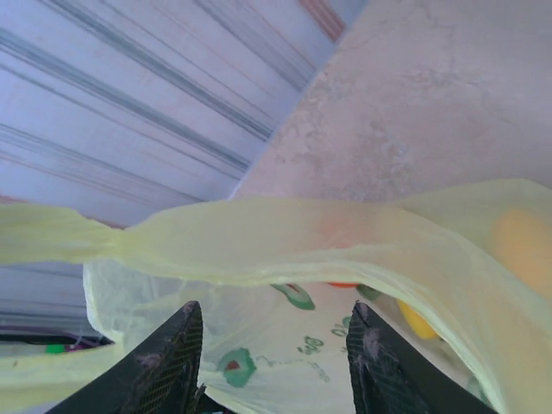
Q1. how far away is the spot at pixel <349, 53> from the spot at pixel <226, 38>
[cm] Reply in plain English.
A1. Around 19.4 cm, point to point.

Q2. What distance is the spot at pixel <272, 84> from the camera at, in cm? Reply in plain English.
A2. About 61.3 cm from the camera.

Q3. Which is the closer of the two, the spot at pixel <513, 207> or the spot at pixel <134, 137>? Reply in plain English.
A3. Should be the spot at pixel <513, 207>.

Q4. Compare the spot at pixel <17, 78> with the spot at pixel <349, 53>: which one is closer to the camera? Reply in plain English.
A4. Pretty sure it's the spot at pixel <17, 78>.

